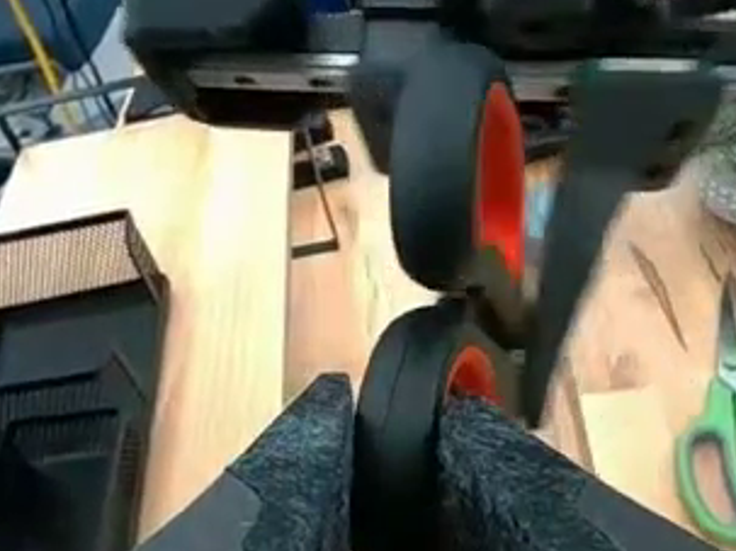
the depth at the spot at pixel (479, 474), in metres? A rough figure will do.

0.08

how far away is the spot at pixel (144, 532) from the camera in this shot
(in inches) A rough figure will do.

12

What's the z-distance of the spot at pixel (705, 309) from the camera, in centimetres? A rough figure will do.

53

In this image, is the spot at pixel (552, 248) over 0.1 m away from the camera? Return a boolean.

True

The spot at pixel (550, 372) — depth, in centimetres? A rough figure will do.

17

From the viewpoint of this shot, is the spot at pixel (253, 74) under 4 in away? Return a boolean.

False

